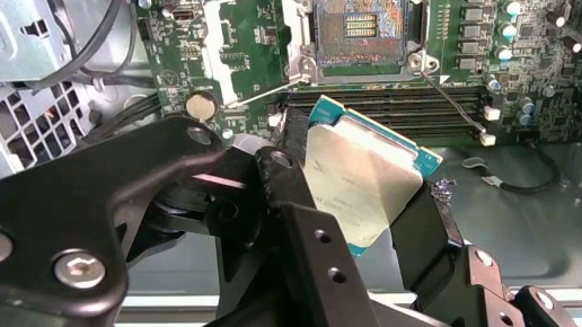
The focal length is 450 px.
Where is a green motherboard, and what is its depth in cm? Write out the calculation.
Position in the image: (266, 18)
Opposite edges: (141, 34), (578, 34)
Size in the image = 578 - 141 = 437 px
Real size ≈ 27.9 cm
Distance = focal length × real size / size in the image = 450 × 27.9 / 437 = 28.7 cm
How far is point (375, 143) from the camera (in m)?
0.14
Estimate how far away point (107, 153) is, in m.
0.09
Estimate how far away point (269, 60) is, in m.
0.30
